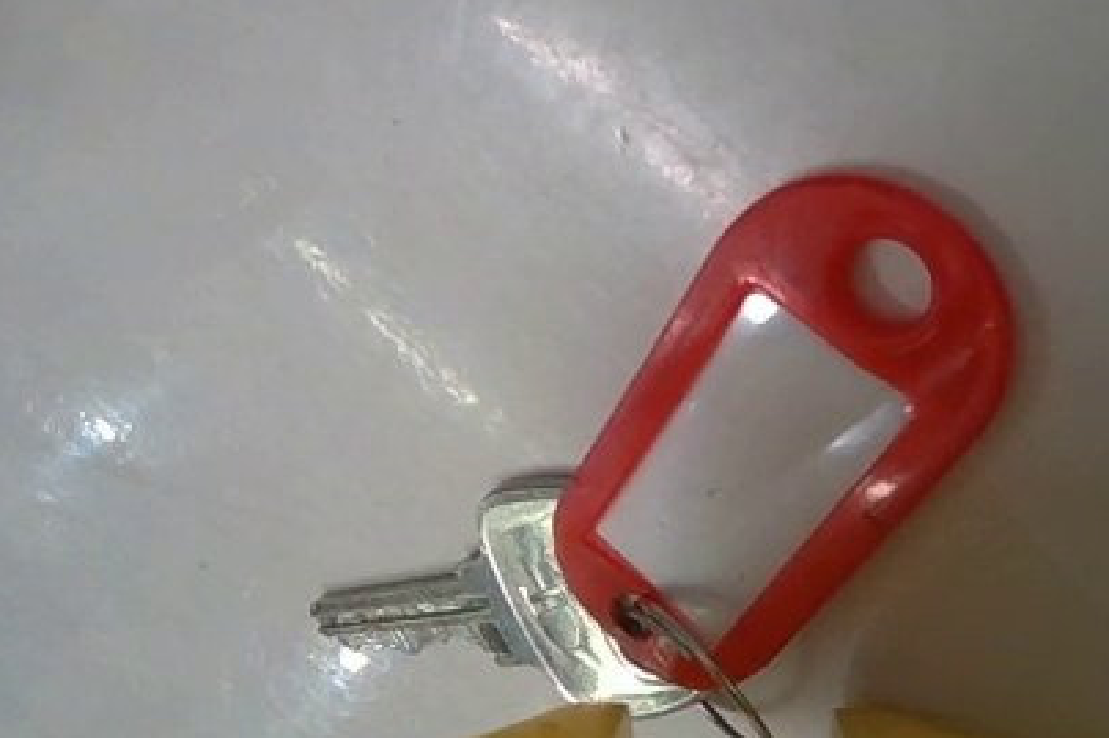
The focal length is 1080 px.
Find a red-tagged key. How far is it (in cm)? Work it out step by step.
Pixel: (701, 437)
Endpoints: (667, 325), (893, 529)
Size in pixels = √((893 - 667)² + (529 - 325)²) = 304 px
Physical size ≈ 2.2 cm
Depth = focal length · physical size / size in pixels = 1080 · 2.2 / 304 = 7.8 cm
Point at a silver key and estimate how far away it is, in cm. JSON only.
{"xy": [506, 599], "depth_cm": 10.5}
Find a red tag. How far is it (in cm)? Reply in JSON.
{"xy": [791, 251], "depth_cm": 7.2}
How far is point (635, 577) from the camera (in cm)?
9.4
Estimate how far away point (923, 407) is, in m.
0.07
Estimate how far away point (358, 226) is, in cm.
9.3
